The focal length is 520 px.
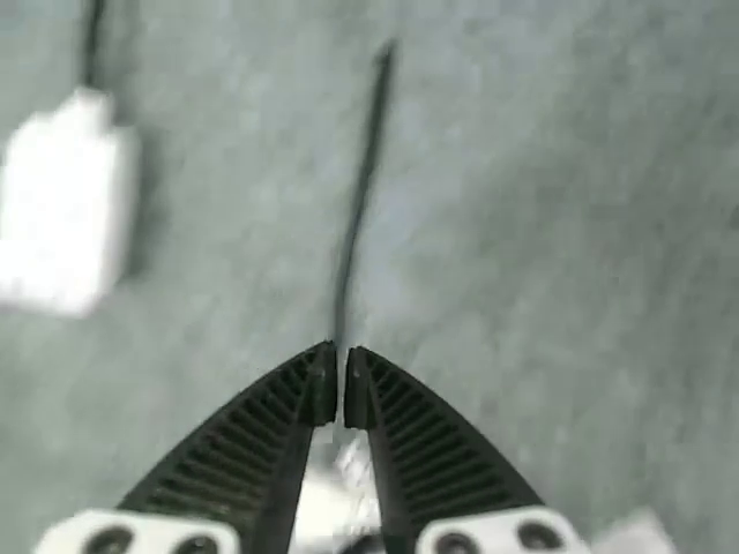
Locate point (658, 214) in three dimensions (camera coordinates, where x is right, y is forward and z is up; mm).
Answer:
(101, 181, 20)

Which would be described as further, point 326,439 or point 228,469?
point 326,439

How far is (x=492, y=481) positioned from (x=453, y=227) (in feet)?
0.34

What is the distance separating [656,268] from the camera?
18.5cm

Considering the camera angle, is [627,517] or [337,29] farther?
[627,517]

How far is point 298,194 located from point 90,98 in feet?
0.24

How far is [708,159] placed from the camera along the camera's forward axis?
178 millimetres

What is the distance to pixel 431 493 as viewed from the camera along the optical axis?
85 millimetres

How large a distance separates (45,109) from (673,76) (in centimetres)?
20.5

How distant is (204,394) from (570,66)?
0.17 meters

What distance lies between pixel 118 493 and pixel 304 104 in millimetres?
160

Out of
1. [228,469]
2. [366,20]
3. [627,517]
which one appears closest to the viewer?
[228,469]

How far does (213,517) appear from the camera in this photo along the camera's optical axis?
3.08 inches

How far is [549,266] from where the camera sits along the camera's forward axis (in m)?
0.18

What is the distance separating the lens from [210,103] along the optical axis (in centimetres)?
17.5

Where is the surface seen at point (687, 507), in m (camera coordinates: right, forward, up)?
(0.132, 0.213, -0.096)

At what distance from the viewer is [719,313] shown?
19.1cm

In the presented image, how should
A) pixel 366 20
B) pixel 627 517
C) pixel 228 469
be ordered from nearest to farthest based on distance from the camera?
pixel 228 469, pixel 366 20, pixel 627 517

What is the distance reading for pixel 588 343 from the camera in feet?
0.63

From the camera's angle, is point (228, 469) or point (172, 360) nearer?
point (228, 469)

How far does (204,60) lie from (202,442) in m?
0.13

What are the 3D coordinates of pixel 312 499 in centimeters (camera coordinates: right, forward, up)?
(-2.0, 20.2, -8.7)

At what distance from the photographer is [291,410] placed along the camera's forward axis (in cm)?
10.6
